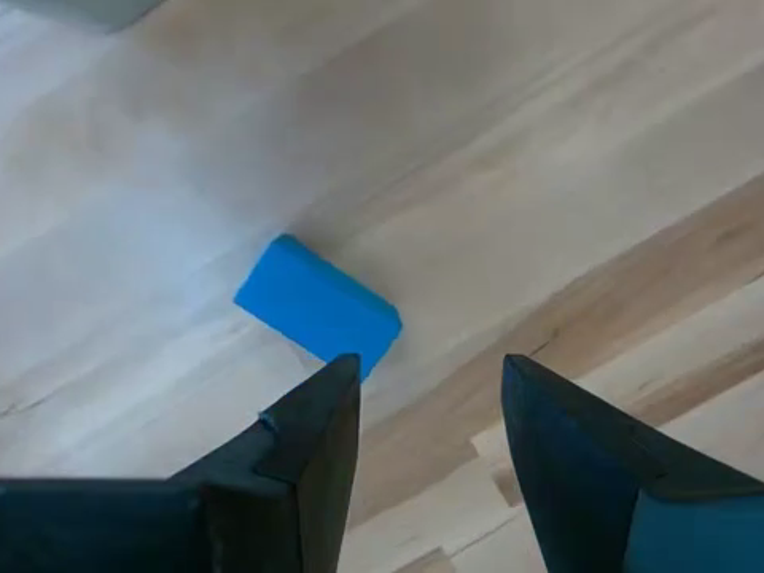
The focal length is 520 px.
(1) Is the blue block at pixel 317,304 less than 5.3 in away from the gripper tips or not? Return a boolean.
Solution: True
